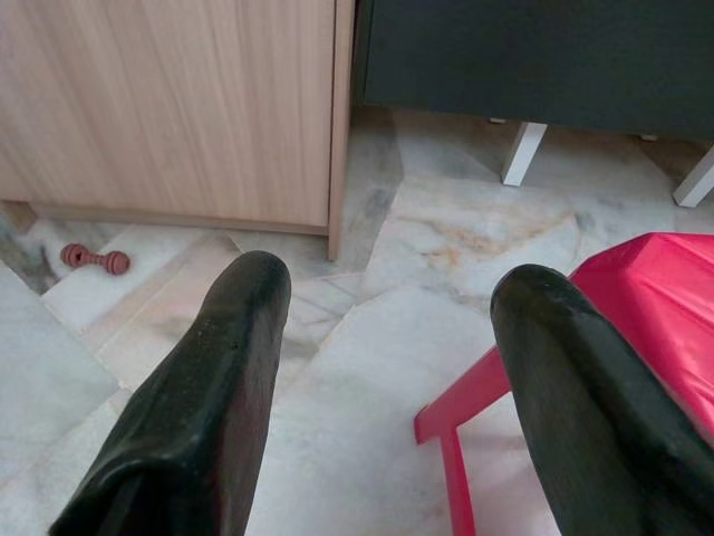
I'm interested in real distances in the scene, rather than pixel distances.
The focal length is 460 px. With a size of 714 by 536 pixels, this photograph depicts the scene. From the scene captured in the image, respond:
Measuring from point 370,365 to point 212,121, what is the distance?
0.42 meters

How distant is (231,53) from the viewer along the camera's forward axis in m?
0.52

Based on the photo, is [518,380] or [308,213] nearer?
[518,380]

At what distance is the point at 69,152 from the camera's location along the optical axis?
2.117 feet

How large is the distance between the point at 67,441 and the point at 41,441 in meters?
0.03

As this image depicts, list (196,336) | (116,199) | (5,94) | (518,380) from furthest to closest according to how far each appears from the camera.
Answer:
(116,199), (5,94), (518,380), (196,336)

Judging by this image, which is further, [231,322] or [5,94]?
[5,94]

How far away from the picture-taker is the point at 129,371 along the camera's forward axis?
2.191 ft

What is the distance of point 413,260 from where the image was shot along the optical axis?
83.7 cm

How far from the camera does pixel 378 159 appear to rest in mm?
1002

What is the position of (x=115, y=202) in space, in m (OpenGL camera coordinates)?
(-0.394, 0.104, -0.725)

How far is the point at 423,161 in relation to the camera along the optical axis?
1.01 meters

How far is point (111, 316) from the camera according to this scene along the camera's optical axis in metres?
0.72

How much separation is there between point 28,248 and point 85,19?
46.3 cm

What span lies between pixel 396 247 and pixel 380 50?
13.38 inches

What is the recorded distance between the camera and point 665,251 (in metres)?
0.29

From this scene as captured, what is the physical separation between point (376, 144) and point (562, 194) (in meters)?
0.43

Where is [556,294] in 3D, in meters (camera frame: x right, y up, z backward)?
(0.037, -0.005, -0.084)

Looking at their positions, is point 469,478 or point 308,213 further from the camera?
point 308,213

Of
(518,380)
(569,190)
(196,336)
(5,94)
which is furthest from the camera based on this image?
(569,190)

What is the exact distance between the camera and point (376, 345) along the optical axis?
72.7 cm

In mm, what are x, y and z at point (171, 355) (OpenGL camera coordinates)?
(-28, -13, -66)

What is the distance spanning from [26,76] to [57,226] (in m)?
0.34
